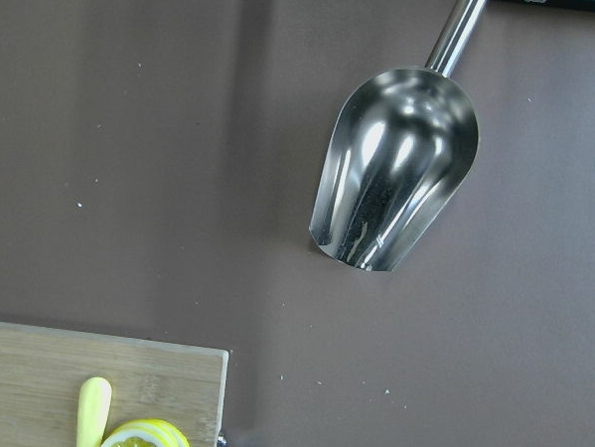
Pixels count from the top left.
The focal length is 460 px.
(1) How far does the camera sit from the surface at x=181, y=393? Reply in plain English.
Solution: From the viewpoint of this photo, the surface at x=181, y=393 is 34.2 centimeters away.
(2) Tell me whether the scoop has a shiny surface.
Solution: Yes, the scoop has a shiny surface.
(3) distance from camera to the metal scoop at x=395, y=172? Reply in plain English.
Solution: The metal scoop at x=395, y=172 lies at roughly 32.9 centimeters from the camera.
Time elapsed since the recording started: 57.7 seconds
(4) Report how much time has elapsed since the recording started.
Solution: 57.7 seconds have elapsed since the recording started.
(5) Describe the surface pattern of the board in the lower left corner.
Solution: Light brown wood grain
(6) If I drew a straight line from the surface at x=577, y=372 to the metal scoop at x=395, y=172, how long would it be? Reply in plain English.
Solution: Between the surface at x=577, y=372 and the metal scoop at x=395, y=172, the distance is 20.7 centimeters.
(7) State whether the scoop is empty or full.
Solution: The scoop is empty.
